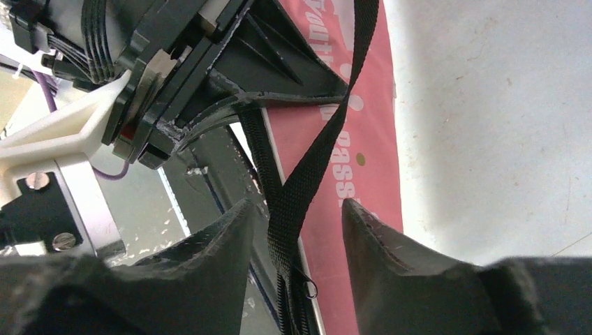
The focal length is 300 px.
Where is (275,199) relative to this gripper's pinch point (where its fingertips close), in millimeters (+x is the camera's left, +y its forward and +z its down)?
(11, 4, -2)

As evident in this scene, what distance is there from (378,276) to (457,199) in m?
0.212

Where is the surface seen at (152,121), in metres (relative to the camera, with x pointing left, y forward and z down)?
(0.054, 0.111, -0.017)

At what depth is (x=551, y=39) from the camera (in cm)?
23.6

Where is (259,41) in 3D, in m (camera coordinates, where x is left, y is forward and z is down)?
(0.020, 0.154, -0.065)

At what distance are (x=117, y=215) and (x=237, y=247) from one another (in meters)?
0.446

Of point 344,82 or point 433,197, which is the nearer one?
point 344,82

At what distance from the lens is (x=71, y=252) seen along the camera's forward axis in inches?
3.51

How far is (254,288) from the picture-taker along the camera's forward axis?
333mm

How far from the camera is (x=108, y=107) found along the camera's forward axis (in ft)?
0.347

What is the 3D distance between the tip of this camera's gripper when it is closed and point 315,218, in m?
0.022

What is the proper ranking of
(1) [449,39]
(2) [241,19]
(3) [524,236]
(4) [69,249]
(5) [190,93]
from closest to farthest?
(4) [69,249] < (5) [190,93] < (2) [241,19] < (3) [524,236] < (1) [449,39]

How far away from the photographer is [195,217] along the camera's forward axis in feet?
1.266

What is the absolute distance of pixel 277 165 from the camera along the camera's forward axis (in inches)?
6.21

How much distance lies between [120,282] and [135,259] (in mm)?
461

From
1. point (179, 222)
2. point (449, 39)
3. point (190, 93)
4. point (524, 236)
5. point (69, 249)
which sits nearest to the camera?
point (69, 249)

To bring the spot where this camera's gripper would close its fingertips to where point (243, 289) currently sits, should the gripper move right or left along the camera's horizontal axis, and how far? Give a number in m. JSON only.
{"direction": "left", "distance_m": 0.021}

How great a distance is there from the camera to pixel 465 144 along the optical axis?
0.256 metres

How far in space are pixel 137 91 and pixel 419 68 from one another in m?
0.252

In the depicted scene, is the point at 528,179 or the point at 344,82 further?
the point at 528,179

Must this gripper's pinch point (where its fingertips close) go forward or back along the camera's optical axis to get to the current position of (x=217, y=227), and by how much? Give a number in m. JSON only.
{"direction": "back", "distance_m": 0.046}

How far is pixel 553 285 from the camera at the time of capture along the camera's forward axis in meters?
0.032

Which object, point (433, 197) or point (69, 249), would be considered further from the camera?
point (433, 197)

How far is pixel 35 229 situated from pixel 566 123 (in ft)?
1.043

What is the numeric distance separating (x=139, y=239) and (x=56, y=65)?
0.249 m

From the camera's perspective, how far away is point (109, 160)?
0.491 m

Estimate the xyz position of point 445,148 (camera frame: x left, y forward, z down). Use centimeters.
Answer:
(-13.0, 26.4, -1.7)
